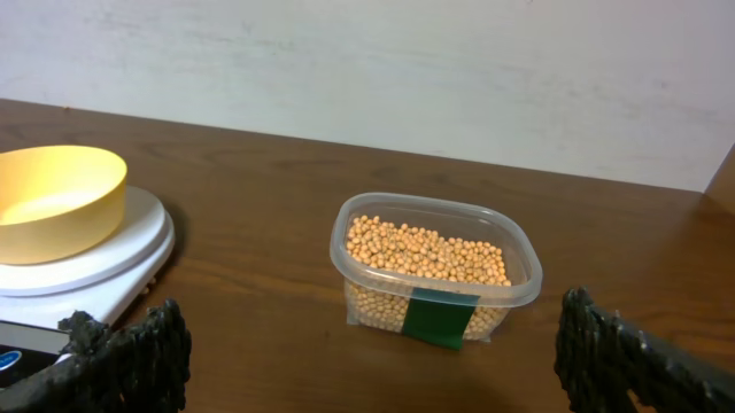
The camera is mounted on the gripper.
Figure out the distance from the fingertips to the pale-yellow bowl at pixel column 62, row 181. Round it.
About 14 in

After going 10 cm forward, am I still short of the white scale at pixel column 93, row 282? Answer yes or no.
Yes

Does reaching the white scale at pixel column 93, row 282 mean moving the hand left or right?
Left

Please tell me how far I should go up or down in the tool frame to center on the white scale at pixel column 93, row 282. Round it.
4 in down

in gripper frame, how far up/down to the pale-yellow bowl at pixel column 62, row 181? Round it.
2 in down

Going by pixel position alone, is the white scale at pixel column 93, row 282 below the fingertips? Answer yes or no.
No

